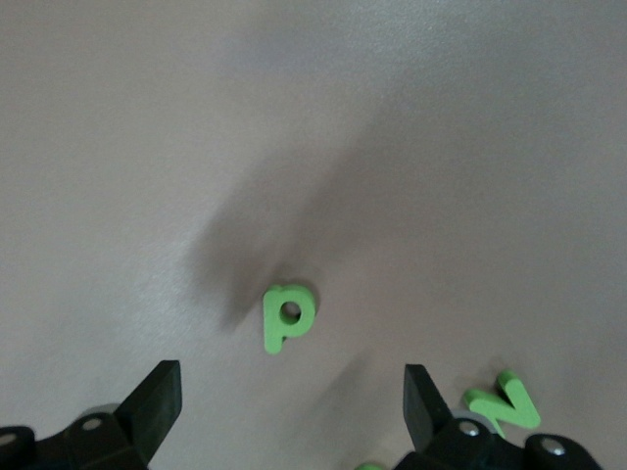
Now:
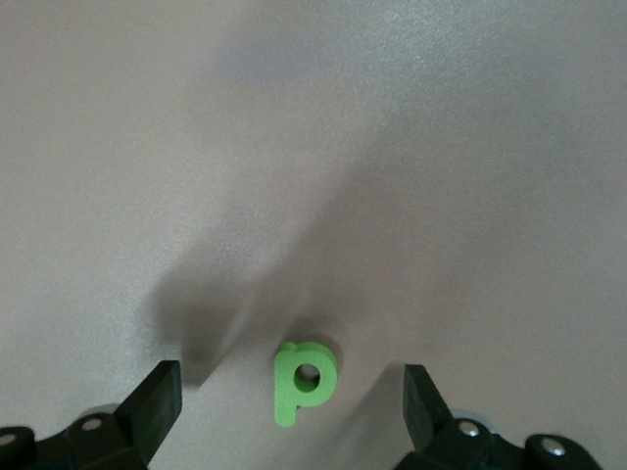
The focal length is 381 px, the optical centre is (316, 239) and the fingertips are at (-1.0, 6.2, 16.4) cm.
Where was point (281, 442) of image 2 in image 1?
[270, 368]
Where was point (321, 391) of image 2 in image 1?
[302, 323]
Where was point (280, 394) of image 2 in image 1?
[268, 326]
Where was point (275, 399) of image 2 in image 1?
[265, 331]
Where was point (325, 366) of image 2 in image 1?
[305, 303]
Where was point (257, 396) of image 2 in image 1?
[250, 331]
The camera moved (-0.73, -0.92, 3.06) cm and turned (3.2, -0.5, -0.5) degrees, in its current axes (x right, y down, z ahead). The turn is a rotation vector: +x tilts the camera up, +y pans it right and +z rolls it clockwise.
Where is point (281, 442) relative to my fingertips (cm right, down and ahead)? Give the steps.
Same point in image 1: (270, 368)
Lens distortion: small
With the camera's turn undone = (270, 368) rotated by (-3.2, 0.5, 0.5) degrees = (271, 392)
Parallax in y = 392 - 442 = -50 px
Pixels from centre = 392 - 239 = 153 px
Depth = (focal length * move down - pixels from centre * move ahead) / parallax = (381 * (-0.92) - 153 * 3.06) / (-50) = (-350.52 - 468.18) / (-50) = -818.7 / (-50) = 16.4 cm
Right of the camera = (x - centre x) * depth / focal length = (281 - 316) * 16.4 / 381 = -1.5 cm
Down from the camera = (y - centre y) * depth / focal length = (442 - 239) * 16.4 / 381 = 8.7 cm
From the fingertips = (right, down, depth) - fingertips = (-1.5, 8.7, 16.4) - (-1.0, 6.2, 16.4) = (-0.5, 2.5, 0.0) cm
Would closing now pinch that exact spot? no
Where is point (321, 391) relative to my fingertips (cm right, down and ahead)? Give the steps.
Same point in image 1: (302, 323)
Lens distortion: small
With the camera's turn undone = (302, 323) rotated by (-3.2, 0.5, 0.5) degrees = (304, 345)
Parallax in y = 345 - 391 = -46 px
Pixels from centre = 345 - 239 = 106 px
Depth = (focal length * move down - pixels from centre * move ahead) / parallax = (381 * (-0.92) - 106 * 3.06) / (-46) = (-350.52 - 324.36) / (-46) = -674.88 / (-46) = 14.7 cm
Right of the camera = (x - centre x) * depth / focal length = (321 - 316) * 14.7 / 381 = 0.2 cm
Down from the camera = (y - centre y) * depth / focal length = (391 - 239) * 14.7 / 381 = 5.9 cm
From the fingertips = (right, down, depth) - fingertips = (0.2, 5.9, 14.7) - (-1.0, 6.2, 16.4) = (1.2, -0.3, -1.7) cm
Would closing now pinch that exact spot? yes
